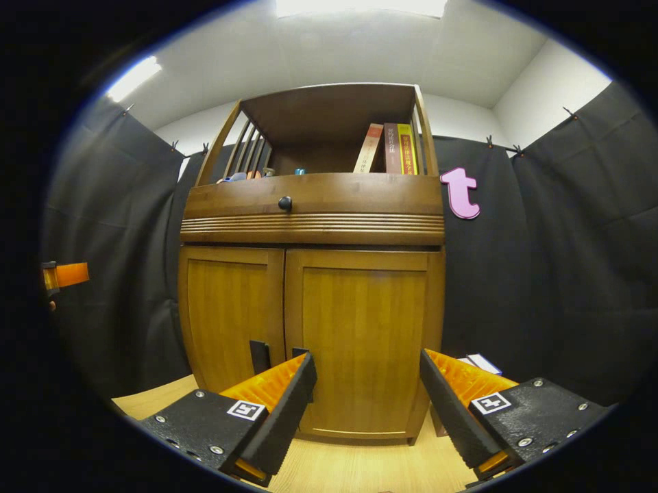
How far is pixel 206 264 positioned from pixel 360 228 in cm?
30.4

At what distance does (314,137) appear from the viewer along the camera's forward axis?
82.1 cm

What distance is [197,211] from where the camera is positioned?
39.9 cm

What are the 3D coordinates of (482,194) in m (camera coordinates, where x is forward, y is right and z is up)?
(0.854, 0.741, 0.298)

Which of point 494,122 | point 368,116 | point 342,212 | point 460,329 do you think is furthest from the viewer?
point 494,122

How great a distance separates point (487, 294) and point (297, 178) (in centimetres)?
92.4

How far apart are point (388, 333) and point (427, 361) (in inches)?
8.26

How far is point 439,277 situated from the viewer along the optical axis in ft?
0.988

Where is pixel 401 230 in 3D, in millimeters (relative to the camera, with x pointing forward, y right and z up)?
(321, 110, 28)

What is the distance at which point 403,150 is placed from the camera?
0.560m

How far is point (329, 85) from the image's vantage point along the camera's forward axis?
0.526 metres

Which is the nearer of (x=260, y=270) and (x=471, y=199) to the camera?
(x=260, y=270)

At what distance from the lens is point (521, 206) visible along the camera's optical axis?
78.5 centimetres

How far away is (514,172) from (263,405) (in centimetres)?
141.4

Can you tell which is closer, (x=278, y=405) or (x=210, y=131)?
(x=278, y=405)

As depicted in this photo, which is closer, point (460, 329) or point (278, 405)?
point (278, 405)

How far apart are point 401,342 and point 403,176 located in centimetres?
31.6

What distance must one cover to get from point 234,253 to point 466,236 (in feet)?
2.984

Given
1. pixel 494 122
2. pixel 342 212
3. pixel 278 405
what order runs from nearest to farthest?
pixel 278 405 → pixel 342 212 → pixel 494 122

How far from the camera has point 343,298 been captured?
331mm

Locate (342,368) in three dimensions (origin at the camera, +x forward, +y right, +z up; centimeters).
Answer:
(31.4, 1.6, -22.9)

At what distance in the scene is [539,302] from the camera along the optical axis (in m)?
0.629

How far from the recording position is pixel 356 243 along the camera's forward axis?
13.14 inches
